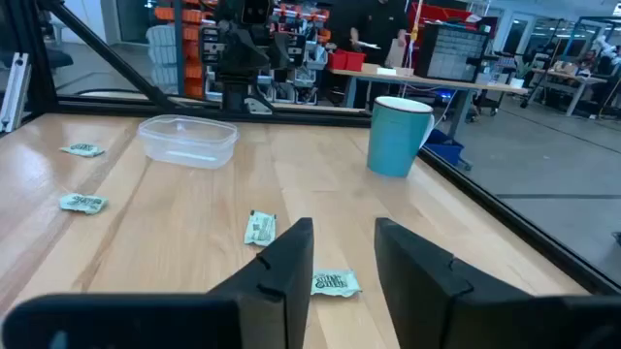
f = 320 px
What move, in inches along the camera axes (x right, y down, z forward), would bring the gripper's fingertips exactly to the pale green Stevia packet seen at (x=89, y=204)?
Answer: (-10.5, 0.5, 9.7)
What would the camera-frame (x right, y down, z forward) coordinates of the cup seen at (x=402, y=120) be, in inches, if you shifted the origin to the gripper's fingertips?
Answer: (5.1, -4.1, 14.8)
